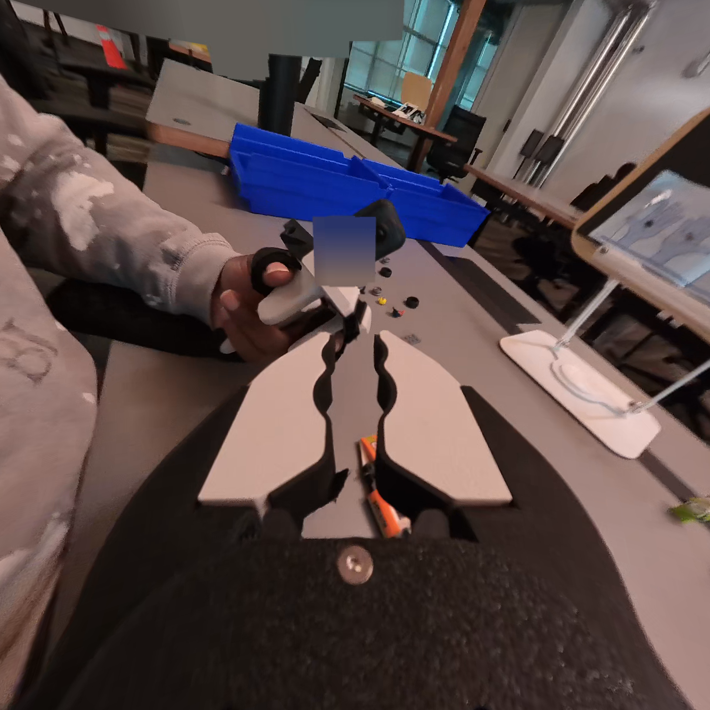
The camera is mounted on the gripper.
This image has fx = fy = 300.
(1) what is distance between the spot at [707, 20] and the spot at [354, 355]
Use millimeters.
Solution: The distance is about 5572 millimeters.
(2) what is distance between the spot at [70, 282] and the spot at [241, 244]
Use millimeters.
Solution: The distance is about 227 millimeters.
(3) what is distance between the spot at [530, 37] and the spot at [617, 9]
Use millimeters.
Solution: The distance is about 991 millimeters.
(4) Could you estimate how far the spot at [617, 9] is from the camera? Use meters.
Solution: 3.479 meters, roughly.
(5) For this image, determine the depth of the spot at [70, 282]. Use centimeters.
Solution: About 30.1 centimeters from the camera.
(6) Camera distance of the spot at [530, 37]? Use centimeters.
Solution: The camera is 414.5 centimeters from the spot at [530, 37].
